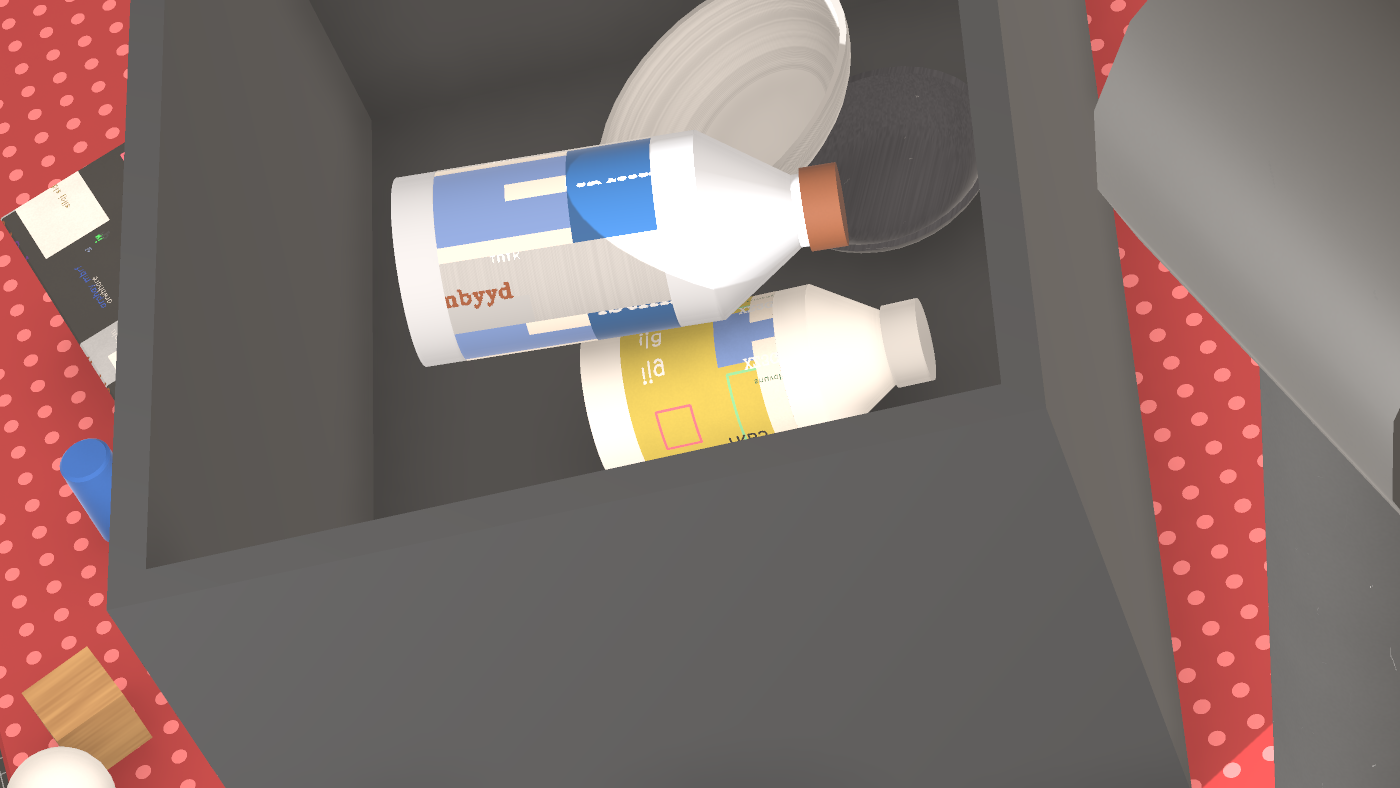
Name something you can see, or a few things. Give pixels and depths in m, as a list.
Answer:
- bowl (743, 79): 1.799 m

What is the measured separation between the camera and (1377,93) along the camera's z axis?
86.8cm

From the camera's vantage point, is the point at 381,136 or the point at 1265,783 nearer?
the point at 1265,783

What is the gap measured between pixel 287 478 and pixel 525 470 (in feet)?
0.401

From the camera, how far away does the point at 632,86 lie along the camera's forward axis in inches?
70.97

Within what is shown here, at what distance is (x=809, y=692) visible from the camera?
1518mm

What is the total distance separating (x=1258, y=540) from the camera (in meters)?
1.630

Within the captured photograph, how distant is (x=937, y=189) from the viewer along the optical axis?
1.759 m

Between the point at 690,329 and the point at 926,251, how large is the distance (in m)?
0.113

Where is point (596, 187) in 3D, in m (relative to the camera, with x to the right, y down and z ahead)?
(-0.036, -0.072, 1.644)

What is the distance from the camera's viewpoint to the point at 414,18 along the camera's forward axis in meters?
1.825

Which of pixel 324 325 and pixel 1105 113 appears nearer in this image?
pixel 1105 113

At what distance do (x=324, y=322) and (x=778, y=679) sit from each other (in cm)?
30.2

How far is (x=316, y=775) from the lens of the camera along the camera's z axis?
1.541m

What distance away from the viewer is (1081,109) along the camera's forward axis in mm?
1702

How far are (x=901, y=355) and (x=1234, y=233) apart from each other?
30.94 inches

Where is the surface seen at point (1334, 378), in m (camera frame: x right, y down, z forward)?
(0.117, -0.003, 0.870)
